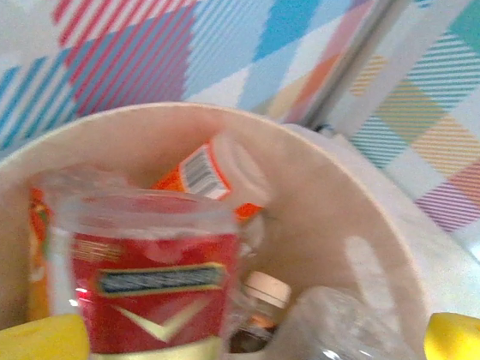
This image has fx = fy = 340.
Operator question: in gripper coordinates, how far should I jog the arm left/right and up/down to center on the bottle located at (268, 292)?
right: 1.1 centimeters, down: 9.9 centimeters

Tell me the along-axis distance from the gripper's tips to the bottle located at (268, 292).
around 13.1 centimeters

